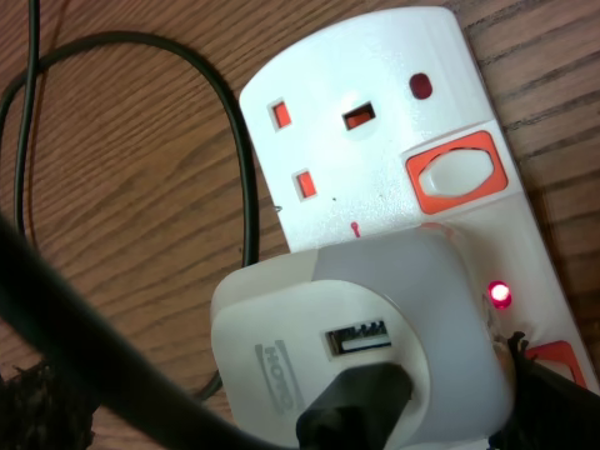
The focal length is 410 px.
Of pixel (305,261) and pixel (365,384), the one sitting further away is pixel (305,261).
From the lens, pixel (456,121) is about 100 millimeters away.
Seen from the camera, pixel (483,169) lies at a depth of 100 millimeters.
From where the picture was taken, pixel (363,78) is about 107 millimeters away.
From the lens, pixel (46,19) is about 211 millimeters away.
The z-distance from the camera to pixel (389,191) is 107 millimeters.
